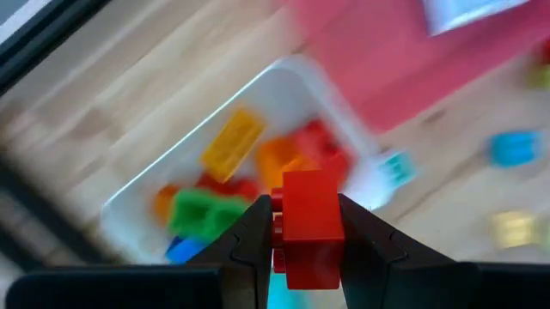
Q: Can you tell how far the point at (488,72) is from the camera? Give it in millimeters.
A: about 283mm
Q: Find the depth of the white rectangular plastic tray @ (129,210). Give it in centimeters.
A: about 25cm
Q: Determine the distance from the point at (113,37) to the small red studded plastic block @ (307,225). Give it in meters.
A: about 0.27m
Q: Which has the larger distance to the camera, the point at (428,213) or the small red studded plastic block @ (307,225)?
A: the point at (428,213)
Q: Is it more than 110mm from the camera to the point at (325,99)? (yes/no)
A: yes
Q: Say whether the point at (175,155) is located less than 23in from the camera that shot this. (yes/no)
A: yes
